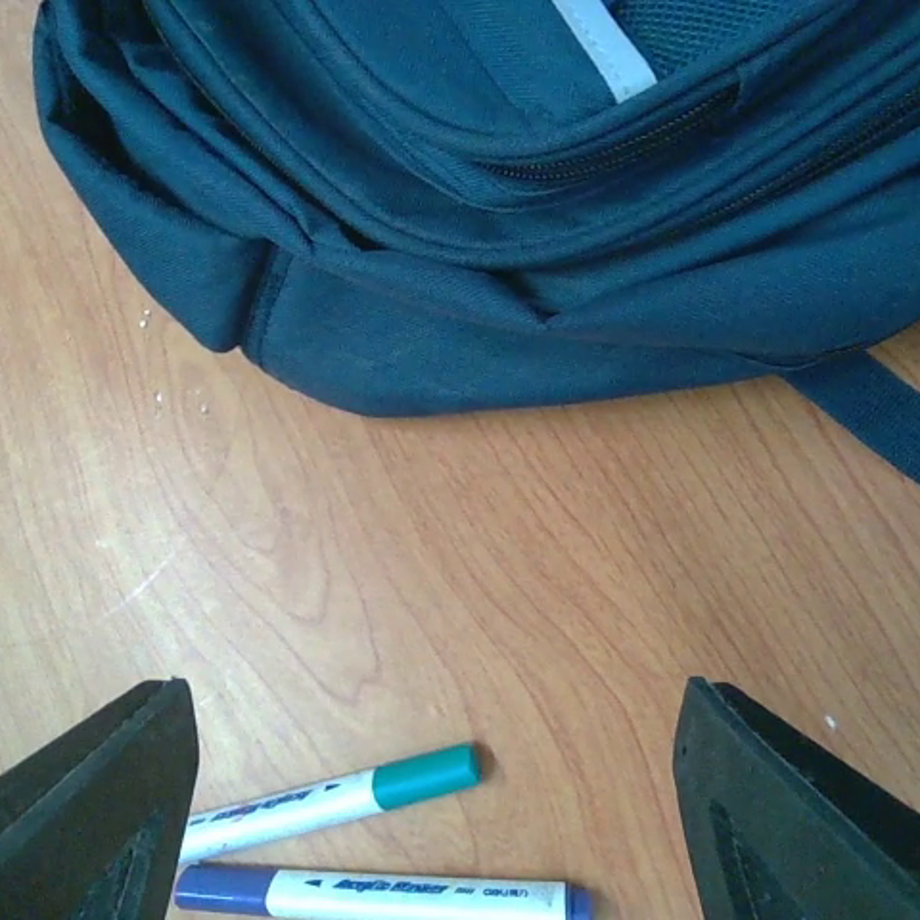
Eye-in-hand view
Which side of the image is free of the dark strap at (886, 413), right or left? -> Left.
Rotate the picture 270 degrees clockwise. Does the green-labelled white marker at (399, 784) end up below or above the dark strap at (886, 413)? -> Below.
